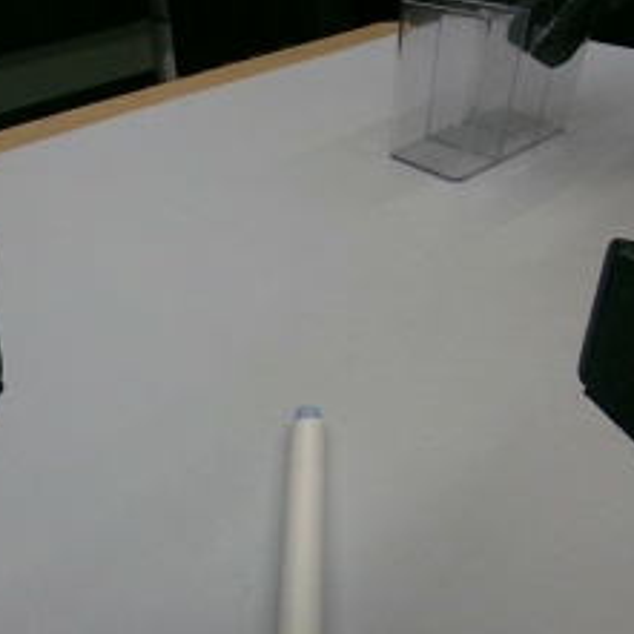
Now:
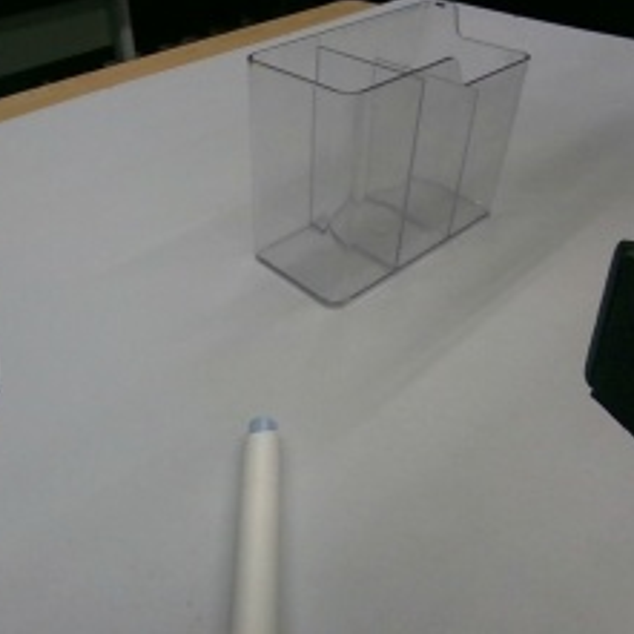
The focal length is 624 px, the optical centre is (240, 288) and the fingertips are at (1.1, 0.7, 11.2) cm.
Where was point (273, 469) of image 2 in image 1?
[318, 458]
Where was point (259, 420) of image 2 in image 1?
[305, 408]
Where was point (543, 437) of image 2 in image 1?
[587, 430]
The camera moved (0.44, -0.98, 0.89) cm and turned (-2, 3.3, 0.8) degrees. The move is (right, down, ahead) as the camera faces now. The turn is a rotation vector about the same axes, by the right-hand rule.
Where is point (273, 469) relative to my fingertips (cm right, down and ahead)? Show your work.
In image 1: (318, 458)
Lens distortion: small
With the camera's turn undone = (318, 458) rotated by (2, -3.3, -0.8) degrees = (283, 433)
Shift in y = 433 - 469 = -36 px
Pixels from centre = 433 - 288 = 145 px
Depth = (focal length × move down - pixels from centre × move ahead) / shift = (624 × (-0.98) - 145 × 0.89) / (-36) = (-611.52 - 129.05) / (-36) = -740.57 / (-36) = 20.6 cm
Right of the camera = (x - centre x) × depth / focal length = (273 - 240) × 20.6 / 624 = 1.1 cm
Down from the camera = (y - centre y) × depth / focal length = (469 - 288) × 20.6 / 624 = 6.0 cm
From the fingertips = (right, down, depth) - fingertips = (1.1, 6.0, 20.6) - (1.1, 0.7, 11.2) = (0.0, 5.3, 9.4) cm
Between the fingers? no
